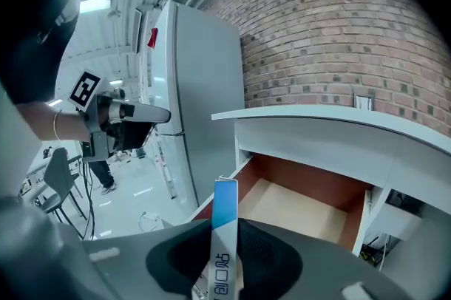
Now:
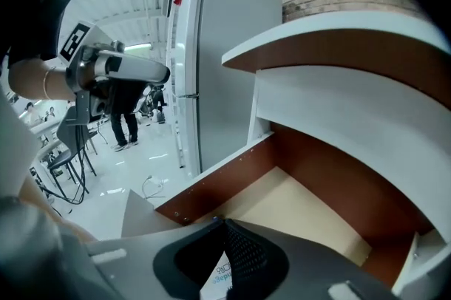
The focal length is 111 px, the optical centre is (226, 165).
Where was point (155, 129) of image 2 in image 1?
[136, 165]
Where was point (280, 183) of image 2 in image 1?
[266, 189]
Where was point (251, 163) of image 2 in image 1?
[242, 180]
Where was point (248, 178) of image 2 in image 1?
[243, 191]
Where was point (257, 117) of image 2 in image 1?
[240, 149]
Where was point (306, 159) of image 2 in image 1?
[279, 169]
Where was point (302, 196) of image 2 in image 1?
[284, 193]
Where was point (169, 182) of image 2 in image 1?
[164, 214]
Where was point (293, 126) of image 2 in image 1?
[265, 153]
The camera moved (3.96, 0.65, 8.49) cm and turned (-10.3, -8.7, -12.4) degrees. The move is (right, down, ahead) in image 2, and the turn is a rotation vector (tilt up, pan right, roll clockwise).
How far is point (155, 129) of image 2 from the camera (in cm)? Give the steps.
In image 1: (136, 165)
Lens distortion: too large to triangulate
Depth by eye ≈ 260.2 cm
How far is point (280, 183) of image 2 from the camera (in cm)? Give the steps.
In image 1: (266, 189)
Lens distortion: small
Corrected for the turn = (266, 189) rotated by (10.3, 8.7, 12.4) degrees = (280, 180)
Parallax in y = 180 − 183 = -3 px, too small to triangulate
Depth by eye ≈ 24.2 cm
